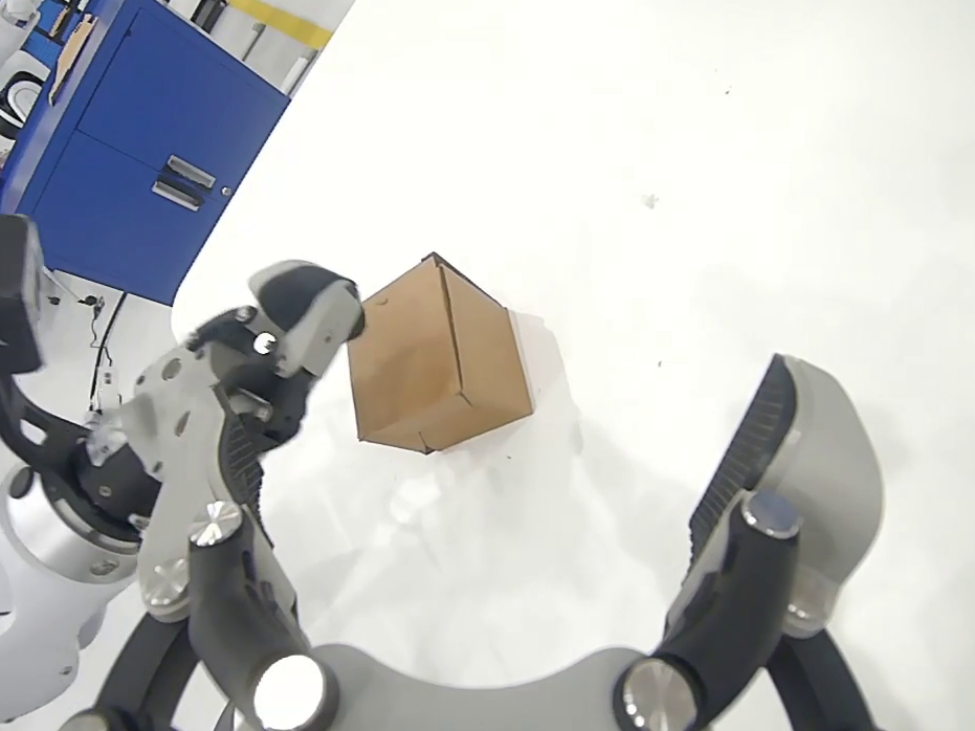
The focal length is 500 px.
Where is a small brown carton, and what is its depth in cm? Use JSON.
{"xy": [434, 363], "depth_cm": 28.6}
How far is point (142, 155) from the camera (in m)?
1.026
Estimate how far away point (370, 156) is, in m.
0.495
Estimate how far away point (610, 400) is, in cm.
29.5
